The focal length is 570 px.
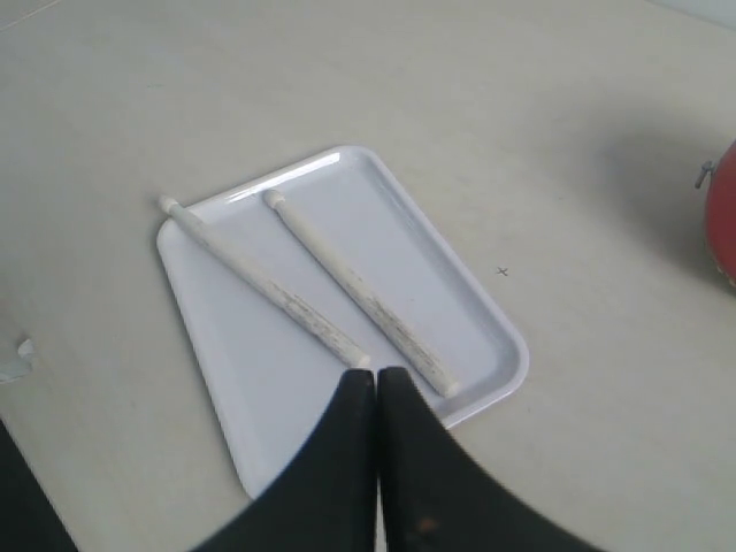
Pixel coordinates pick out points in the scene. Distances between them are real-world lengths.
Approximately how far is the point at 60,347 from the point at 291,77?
0.335 metres

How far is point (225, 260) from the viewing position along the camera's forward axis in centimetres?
44.5

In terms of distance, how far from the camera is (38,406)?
387 mm

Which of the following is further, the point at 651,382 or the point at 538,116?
the point at 538,116

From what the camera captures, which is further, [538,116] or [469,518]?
[538,116]

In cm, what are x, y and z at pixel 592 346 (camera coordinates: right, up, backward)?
(15.0, -6.1, -37.8)

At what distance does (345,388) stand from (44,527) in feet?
1.083

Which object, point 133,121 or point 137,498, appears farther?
point 133,121

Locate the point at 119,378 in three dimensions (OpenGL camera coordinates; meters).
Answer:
(-0.171, -0.086, -0.394)

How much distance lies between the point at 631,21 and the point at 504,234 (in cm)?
31.7

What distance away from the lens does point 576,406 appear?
35.5cm

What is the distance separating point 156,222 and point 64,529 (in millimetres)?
236

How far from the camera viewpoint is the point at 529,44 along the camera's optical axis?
58.2 centimetres

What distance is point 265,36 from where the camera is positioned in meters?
0.634

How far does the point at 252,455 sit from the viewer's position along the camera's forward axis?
13.88 inches

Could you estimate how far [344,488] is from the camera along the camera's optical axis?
2.92 inches

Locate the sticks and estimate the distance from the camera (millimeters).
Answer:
(267, 284), 427 millimeters

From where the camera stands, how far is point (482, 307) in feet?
1.307
